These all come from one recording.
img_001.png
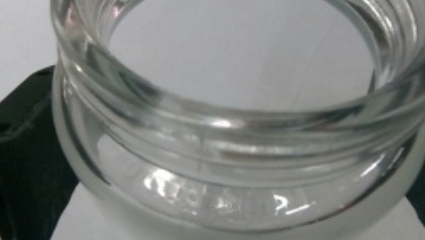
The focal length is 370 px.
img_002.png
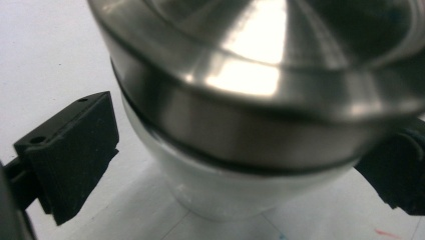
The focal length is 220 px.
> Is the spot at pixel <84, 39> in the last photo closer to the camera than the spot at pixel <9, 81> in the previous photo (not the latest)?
yes
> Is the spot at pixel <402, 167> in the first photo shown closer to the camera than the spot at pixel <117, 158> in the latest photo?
yes
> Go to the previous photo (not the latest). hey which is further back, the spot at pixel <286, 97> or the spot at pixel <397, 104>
the spot at pixel <286, 97>
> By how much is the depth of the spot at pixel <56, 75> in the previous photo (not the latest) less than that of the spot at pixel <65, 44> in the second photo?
83 millimeters
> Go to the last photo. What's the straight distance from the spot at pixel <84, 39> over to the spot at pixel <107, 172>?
120 millimeters
